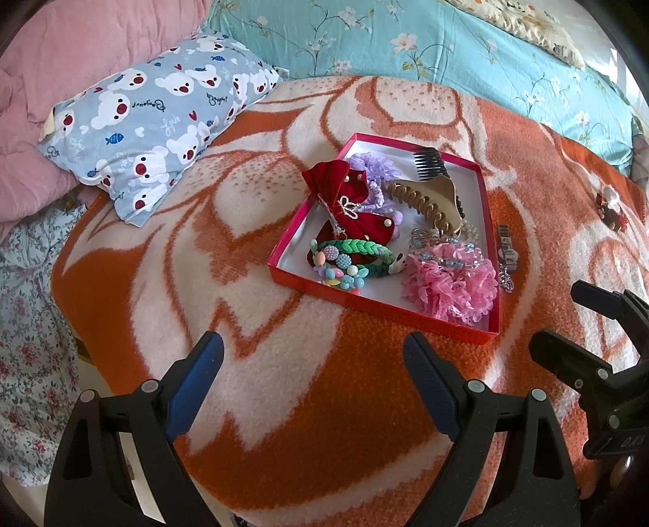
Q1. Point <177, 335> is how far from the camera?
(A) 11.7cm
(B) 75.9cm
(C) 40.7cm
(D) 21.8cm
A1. D

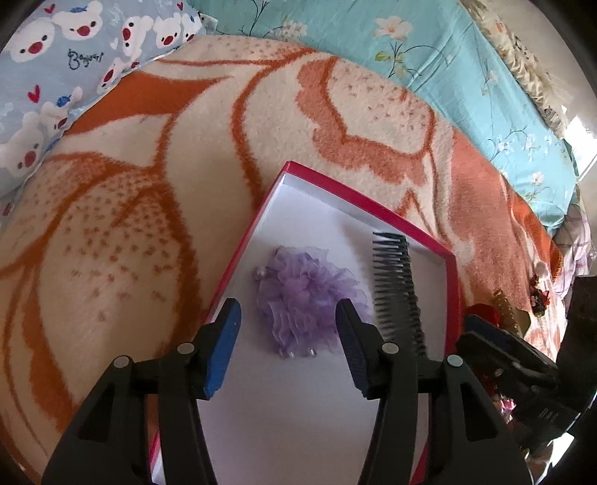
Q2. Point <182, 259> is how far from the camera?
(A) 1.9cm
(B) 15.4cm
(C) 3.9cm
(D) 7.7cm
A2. B

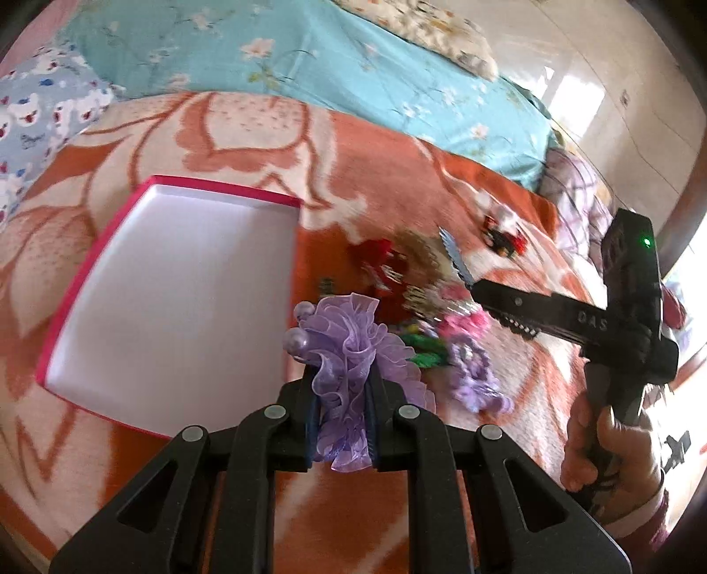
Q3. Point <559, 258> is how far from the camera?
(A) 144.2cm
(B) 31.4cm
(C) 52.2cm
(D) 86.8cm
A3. C

